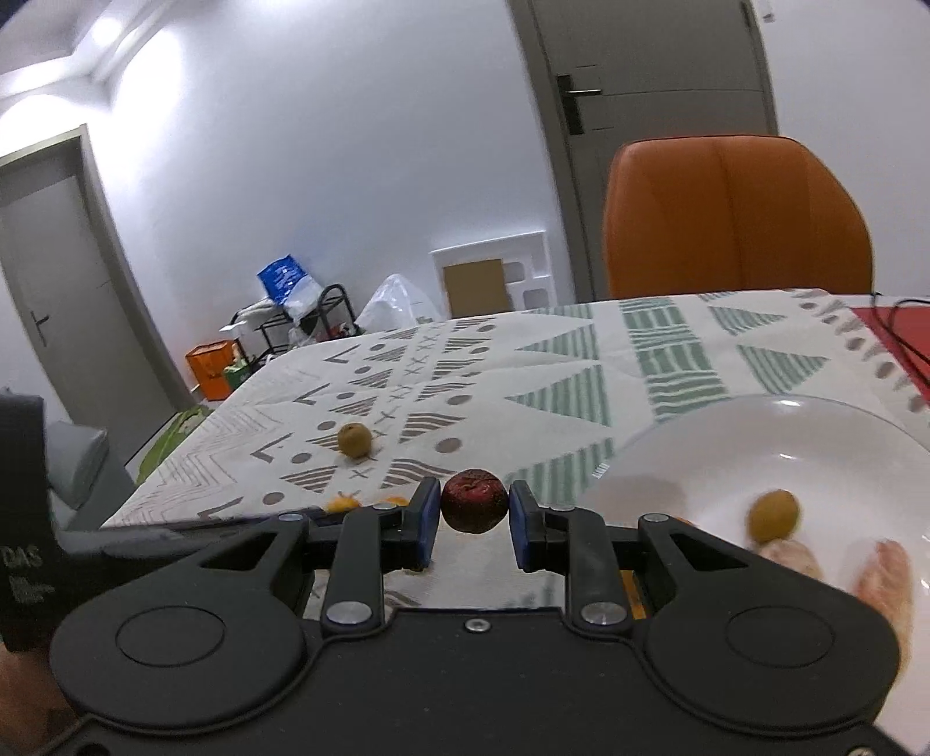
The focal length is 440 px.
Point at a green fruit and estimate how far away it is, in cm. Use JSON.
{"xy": [772, 513], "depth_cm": 15.3}
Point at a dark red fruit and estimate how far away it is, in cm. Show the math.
Position in the image: (472, 501)
Edges: (474, 469), (474, 534)
Size in the image = 534 - 469 = 65 px
Real size ~ 1.9 cm
Depth = focal length * real size / size in the image = 440 * 1.9 / 65 = 12.9 cm
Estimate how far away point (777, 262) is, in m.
0.554
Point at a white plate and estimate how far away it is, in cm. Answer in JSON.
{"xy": [698, 441], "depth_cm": 19.7}
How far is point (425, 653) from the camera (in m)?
0.049
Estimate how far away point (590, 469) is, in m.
0.239
